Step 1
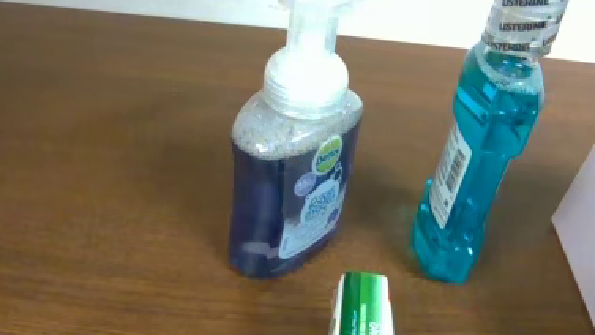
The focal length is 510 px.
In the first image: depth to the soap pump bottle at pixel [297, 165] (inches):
10.1
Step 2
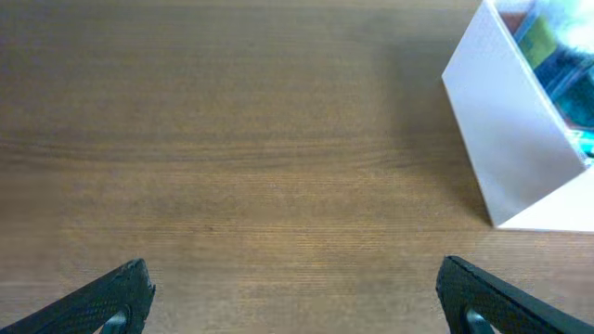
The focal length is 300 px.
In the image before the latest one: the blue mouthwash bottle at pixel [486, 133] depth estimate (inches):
10.0
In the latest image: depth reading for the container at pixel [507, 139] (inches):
9.3
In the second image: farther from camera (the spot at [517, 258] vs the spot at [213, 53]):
spot at [213, 53]
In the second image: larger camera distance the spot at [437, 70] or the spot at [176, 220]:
spot at [437, 70]
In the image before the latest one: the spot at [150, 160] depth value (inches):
15.4
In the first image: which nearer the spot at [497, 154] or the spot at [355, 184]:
spot at [497, 154]
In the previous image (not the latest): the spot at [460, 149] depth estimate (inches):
10.7
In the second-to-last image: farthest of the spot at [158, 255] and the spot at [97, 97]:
spot at [97, 97]
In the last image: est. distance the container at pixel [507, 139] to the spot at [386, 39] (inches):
8.5
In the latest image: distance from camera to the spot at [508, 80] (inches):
9.4
